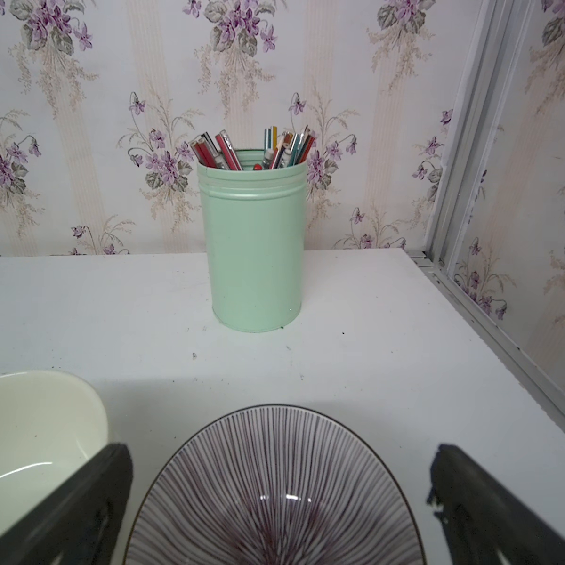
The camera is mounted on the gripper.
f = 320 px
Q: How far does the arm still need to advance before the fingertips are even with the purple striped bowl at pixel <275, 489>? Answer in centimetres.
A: 4.4cm
